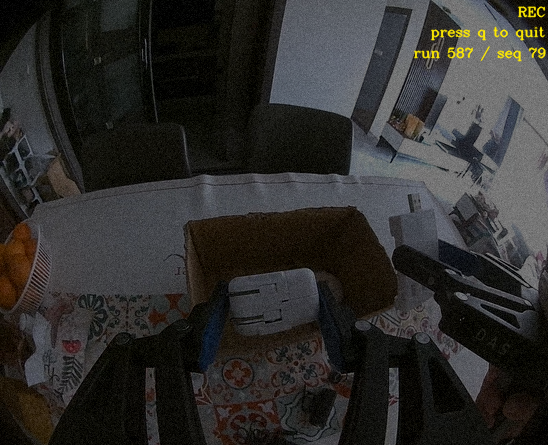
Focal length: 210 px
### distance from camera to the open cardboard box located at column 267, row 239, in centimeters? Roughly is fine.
29cm.

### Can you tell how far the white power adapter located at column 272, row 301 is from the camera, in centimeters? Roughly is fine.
10cm.

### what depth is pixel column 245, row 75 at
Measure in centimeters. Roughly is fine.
110cm.

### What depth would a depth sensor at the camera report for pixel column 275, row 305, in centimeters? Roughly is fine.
10cm.

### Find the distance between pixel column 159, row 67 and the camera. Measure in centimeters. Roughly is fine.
191cm.

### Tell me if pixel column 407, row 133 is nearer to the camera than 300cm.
Yes.

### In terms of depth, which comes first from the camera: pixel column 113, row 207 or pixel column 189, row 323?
Pixel column 189, row 323.

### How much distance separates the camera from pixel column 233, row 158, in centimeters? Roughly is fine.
163cm.

